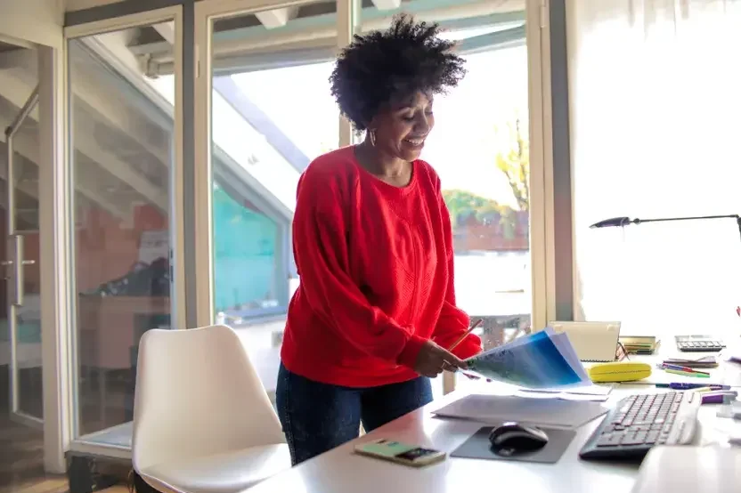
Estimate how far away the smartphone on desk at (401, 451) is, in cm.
118.8
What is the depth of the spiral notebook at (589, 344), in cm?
226.0
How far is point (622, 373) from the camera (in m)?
1.837
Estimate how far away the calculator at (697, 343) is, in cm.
234.2
